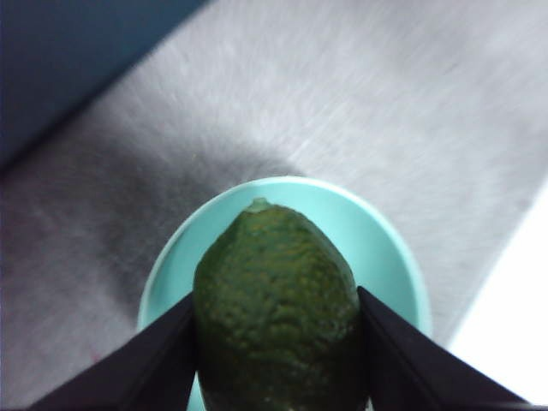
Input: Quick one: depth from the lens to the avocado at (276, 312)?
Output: 9.1 cm
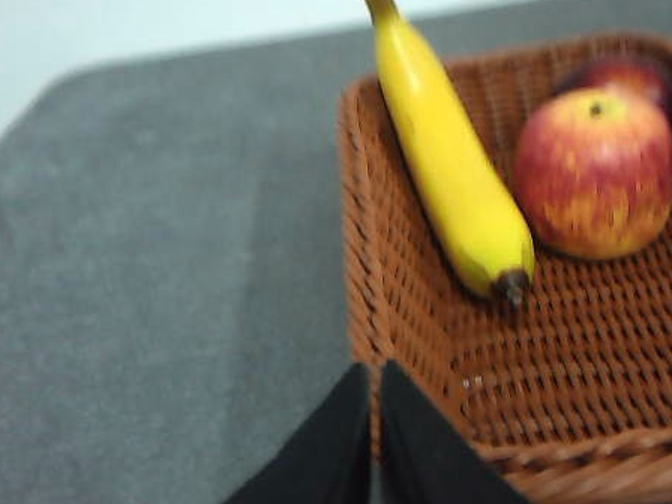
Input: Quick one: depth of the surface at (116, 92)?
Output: 64.7 cm
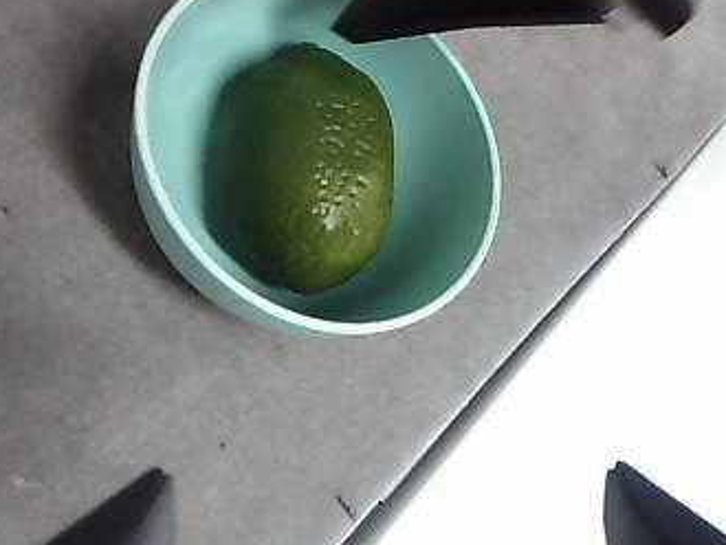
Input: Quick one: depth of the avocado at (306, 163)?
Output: 30.3 cm
